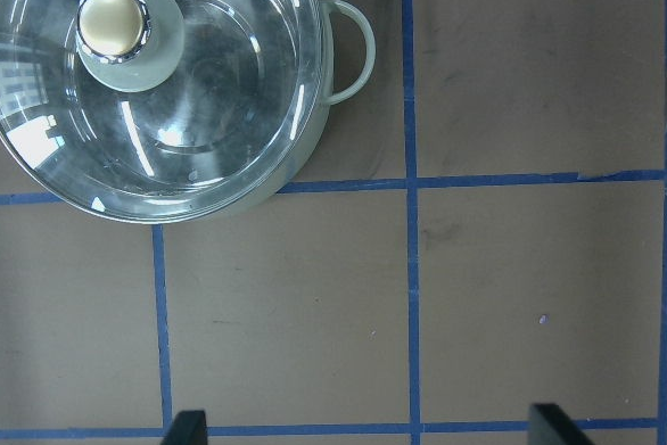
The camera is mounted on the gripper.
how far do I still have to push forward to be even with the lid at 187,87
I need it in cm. 26.2 centimetres from the fingertips.
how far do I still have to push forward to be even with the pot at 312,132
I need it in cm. 23.9 centimetres from the fingertips.
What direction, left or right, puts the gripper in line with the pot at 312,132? Left, I think.
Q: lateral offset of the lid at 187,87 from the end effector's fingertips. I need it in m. 0.119 metres left, roughly.
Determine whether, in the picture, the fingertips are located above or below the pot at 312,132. The fingertips appear below the pot at 312,132 in the picture.
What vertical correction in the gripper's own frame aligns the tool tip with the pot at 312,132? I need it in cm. Move 10.4 centimetres up.
